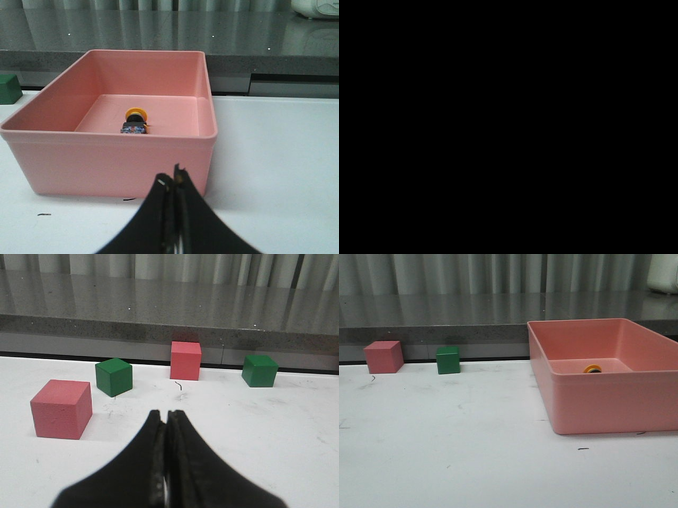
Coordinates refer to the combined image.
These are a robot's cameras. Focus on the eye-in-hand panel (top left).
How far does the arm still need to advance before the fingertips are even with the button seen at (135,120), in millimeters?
302 mm.
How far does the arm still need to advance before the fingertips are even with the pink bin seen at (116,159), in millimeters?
156 mm.
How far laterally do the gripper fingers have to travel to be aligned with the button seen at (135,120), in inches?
2.3 in to the left.
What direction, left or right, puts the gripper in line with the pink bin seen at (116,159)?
Left.
